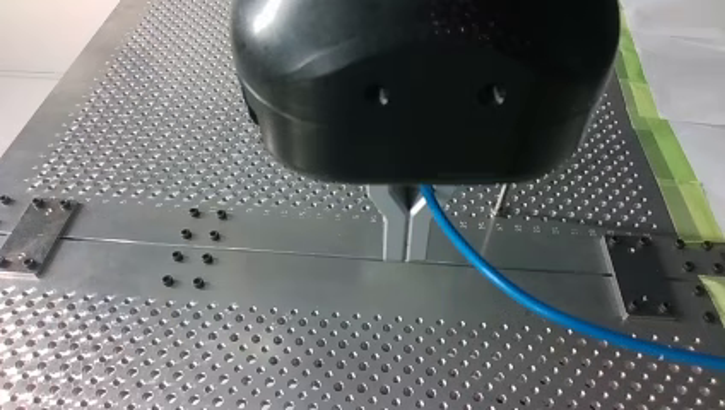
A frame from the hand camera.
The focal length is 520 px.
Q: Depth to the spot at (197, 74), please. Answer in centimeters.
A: Approximately 74.5 centimeters
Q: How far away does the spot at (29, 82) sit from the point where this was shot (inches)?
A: Approximately 73.3 inches
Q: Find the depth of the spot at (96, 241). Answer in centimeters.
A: Approximately 54.7 centimeters
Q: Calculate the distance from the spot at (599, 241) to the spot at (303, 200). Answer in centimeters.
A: Approximately 32.8 centimeters
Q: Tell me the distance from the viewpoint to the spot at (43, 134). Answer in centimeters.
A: Approximately 65.4 centimeters
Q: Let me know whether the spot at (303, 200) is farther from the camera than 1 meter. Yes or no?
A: No
